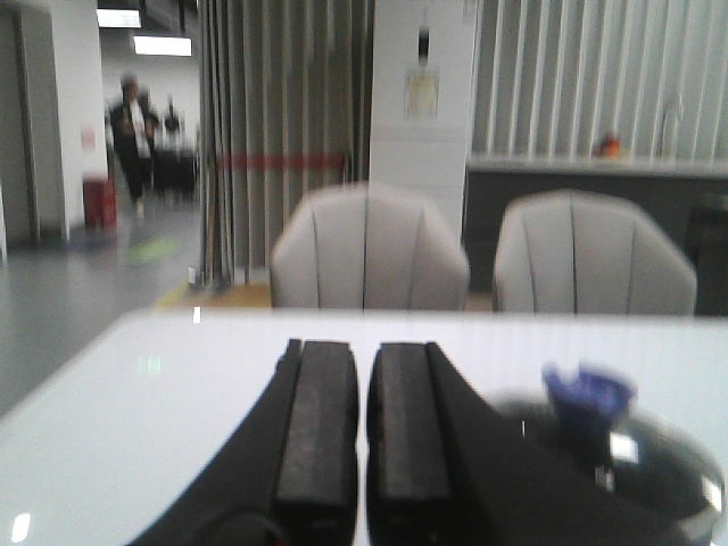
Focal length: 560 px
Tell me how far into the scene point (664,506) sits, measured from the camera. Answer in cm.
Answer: 31.8 cm
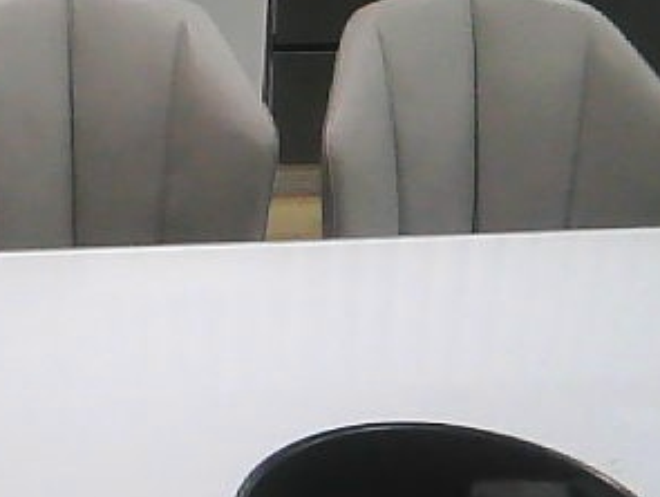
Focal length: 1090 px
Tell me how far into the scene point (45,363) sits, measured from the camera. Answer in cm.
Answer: 73.3 cm
